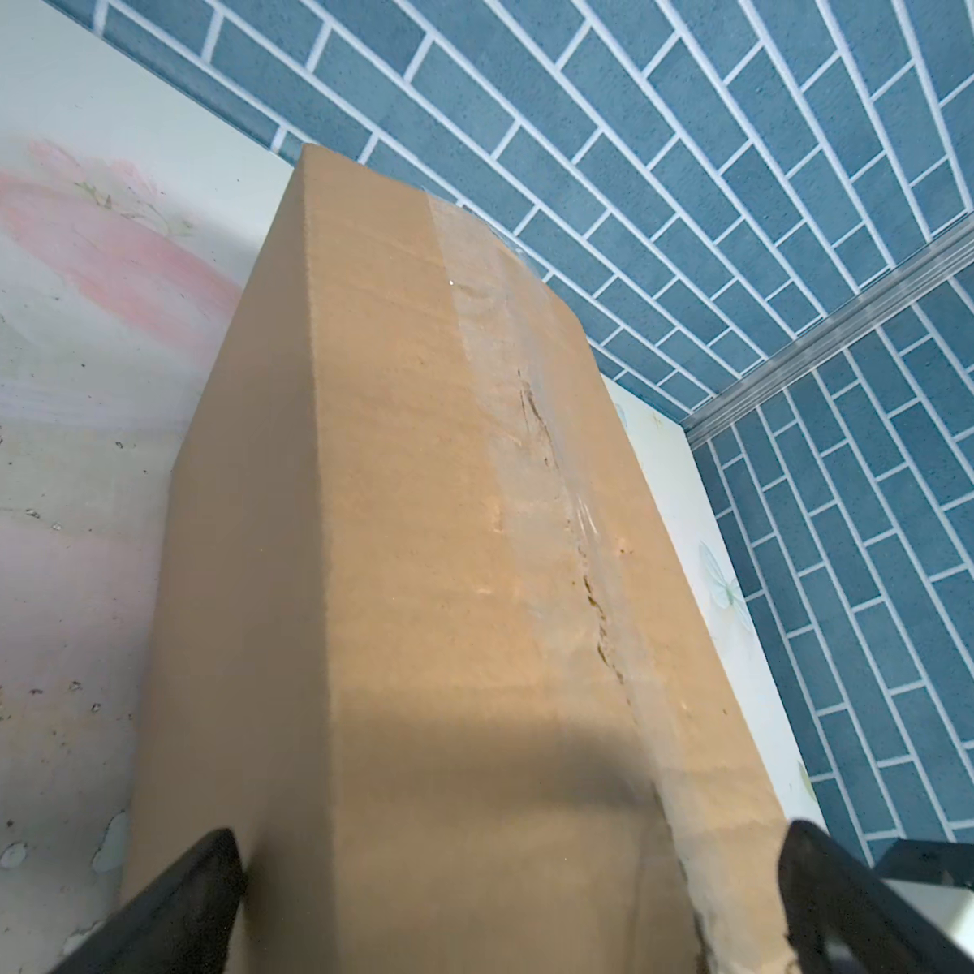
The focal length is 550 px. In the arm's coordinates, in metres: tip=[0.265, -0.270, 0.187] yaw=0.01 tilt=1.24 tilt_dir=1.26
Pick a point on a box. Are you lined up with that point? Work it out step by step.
Box: pixel (438, 698)
Spot straight below the gripper: (501, 850)
Error right in the picture ≈ -0.019 m
Error up in the picture ≈ 0.019 m
Picture right, in the arm's axes = (cos(yaw), sin(yaw)) = (cos(0.01), sin(0.01)) = (1.000, 0.010)
Picture up, in the arm's axes = (-sin(yaw), cos(yaw)) = (-0.010, 1.000)
Move = error right · picture right + error up · picture up = -0.019 · (1.000, 0.010) + 0.019 · (-0.010, 1.000) = (-0.019, 0.019) m
Target = tip + move = (0.265, -0.270) + (-0.019, 0.019) = (0.246, -0.251) m
Distance to move = √((-0.019)² + 0.019²) = 0.027 m
Lined up (within 0.02 m)? 0.027 ≥ 0.02, so no
